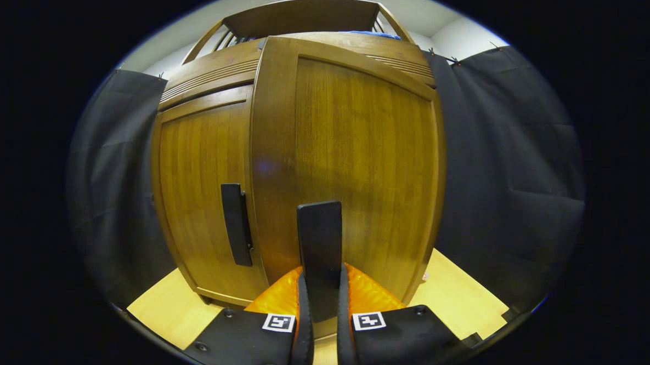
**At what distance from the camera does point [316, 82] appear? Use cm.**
Looks like 13.3 cm.

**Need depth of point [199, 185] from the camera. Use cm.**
That's 24.2 cm.

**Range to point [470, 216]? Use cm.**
It's 72.4 cm away.

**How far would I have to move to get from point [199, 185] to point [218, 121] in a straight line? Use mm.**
Estimated: 125 mm.

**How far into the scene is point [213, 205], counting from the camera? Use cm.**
I'd say 24.7 cm.

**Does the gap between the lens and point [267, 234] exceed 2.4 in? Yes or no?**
Yes

